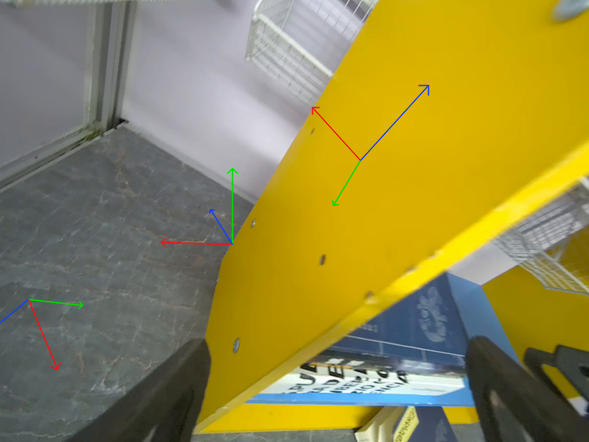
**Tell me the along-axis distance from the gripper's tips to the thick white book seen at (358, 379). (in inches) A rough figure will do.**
3

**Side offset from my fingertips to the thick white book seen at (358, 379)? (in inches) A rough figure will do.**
right 1

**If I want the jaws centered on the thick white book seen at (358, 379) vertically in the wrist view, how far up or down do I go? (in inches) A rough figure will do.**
down 5

